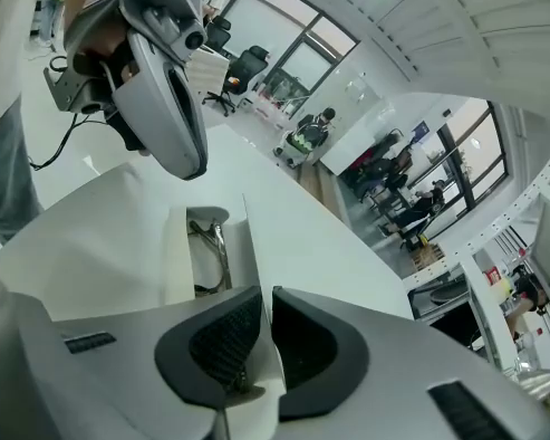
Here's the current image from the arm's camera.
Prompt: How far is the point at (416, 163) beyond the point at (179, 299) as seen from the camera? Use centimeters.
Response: 288 cm

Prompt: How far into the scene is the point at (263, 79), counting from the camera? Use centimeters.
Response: 273 cm

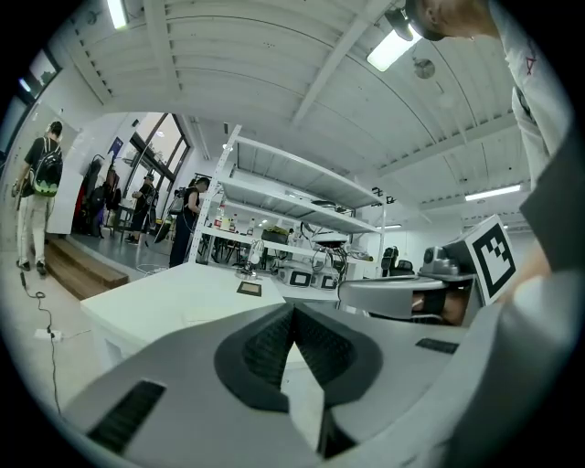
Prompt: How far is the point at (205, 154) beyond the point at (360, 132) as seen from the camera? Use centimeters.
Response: 408 cm

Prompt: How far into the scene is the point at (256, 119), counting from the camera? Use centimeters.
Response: 164 cm

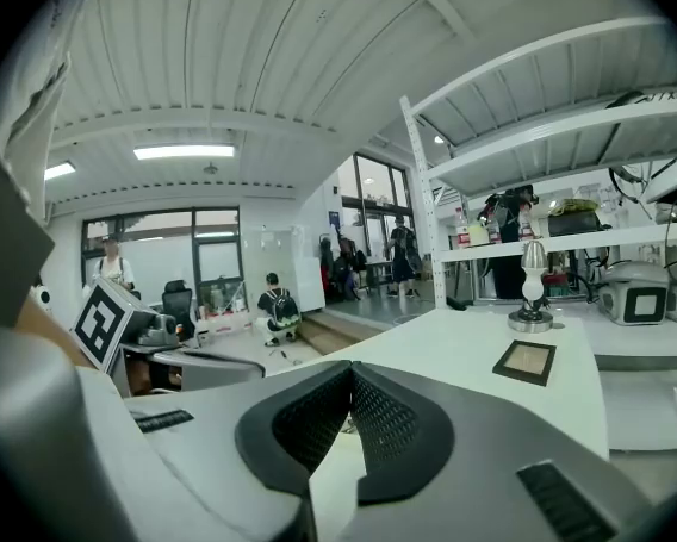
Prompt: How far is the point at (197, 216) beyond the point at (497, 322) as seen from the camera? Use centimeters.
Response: 255 cm

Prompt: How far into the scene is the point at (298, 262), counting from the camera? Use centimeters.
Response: 334 cm

